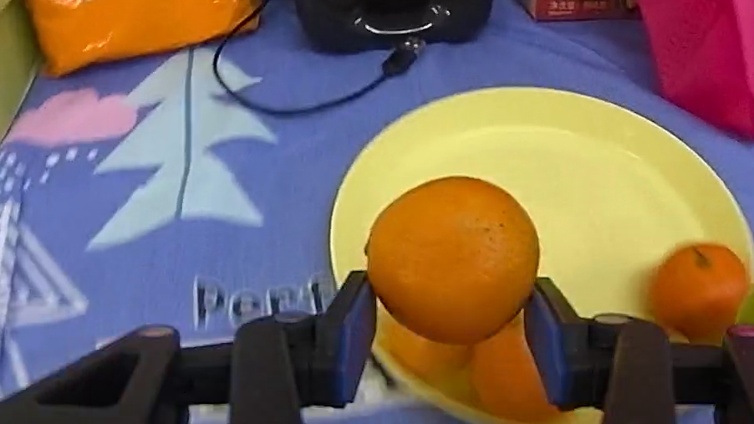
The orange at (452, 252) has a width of 1.5 inches.
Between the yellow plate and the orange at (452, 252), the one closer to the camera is the orange.
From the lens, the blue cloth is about 10.7 inches away.
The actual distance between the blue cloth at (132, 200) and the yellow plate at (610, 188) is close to 9.2 inches.
